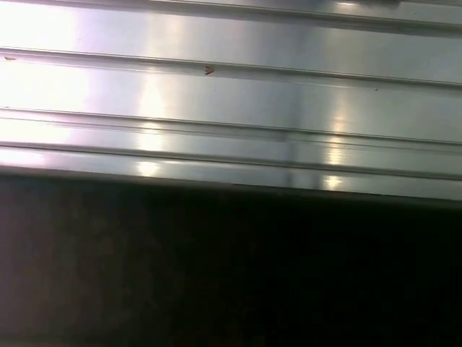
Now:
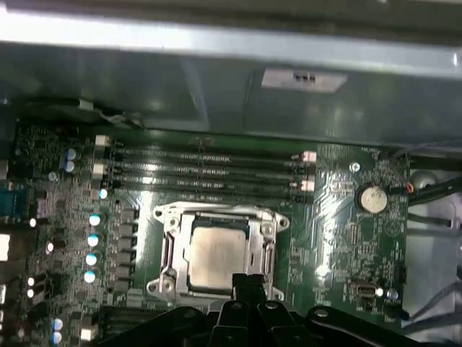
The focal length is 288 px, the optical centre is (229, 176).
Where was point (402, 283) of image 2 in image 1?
out of view
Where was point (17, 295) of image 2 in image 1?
out of view
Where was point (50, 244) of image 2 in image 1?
out of view
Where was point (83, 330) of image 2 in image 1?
out of view
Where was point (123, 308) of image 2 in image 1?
out of view
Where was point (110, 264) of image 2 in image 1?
out of view
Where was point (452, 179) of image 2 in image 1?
out of view
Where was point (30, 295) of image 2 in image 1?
out of view
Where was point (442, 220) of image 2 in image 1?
out of view
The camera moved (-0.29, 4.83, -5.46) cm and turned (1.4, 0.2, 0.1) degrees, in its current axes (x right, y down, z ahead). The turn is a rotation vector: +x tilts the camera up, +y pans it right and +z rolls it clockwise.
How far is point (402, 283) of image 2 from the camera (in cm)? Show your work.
Same point in image 1: out of view, so can't triangulate
Estimated depth ≈ 21.2 cm
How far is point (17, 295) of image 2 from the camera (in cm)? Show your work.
Same point in image 1: out of view, so can't triangulate
Estimated depth ≈ 20.7 cm
